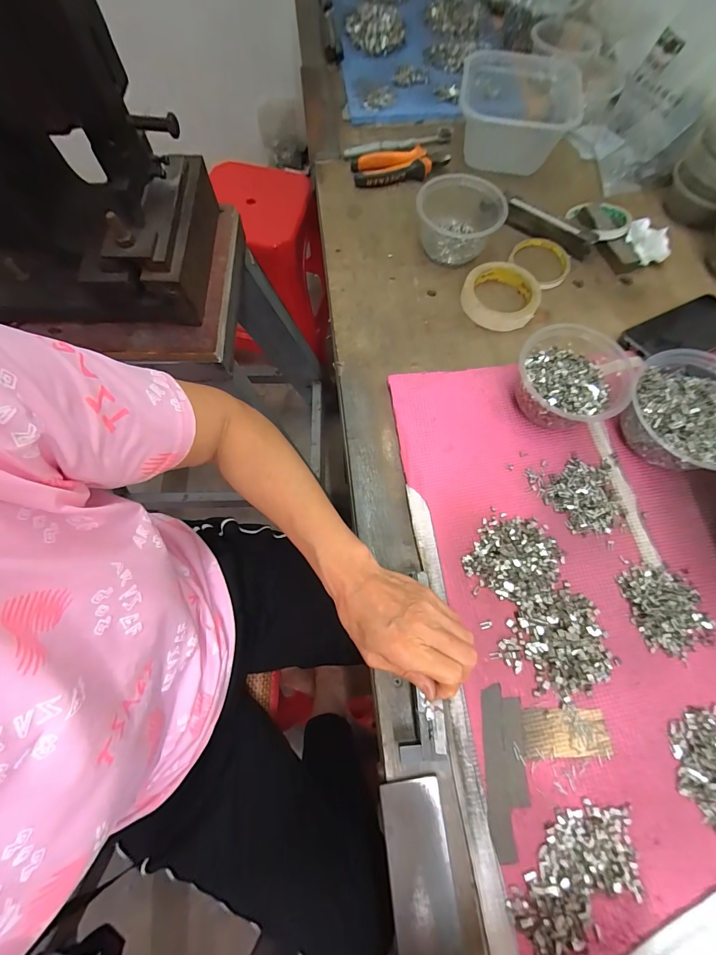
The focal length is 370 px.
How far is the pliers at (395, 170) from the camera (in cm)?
57.1
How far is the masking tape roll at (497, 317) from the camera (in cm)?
48.9
